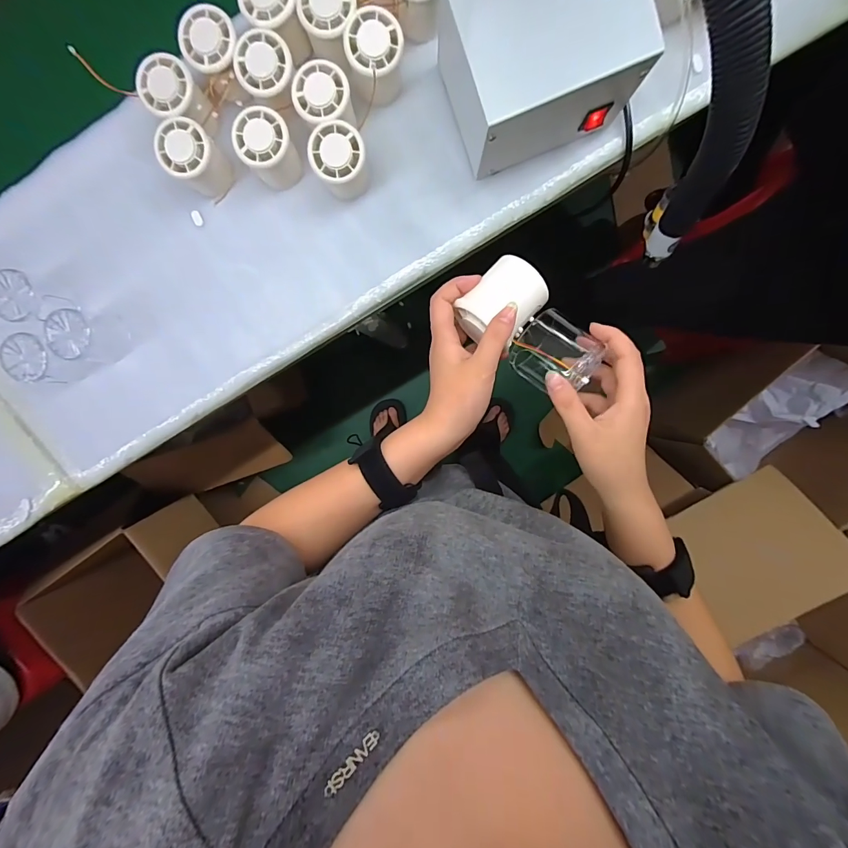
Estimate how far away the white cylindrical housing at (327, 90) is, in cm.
41.0
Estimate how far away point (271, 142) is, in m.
0.389
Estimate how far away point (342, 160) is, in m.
0.389
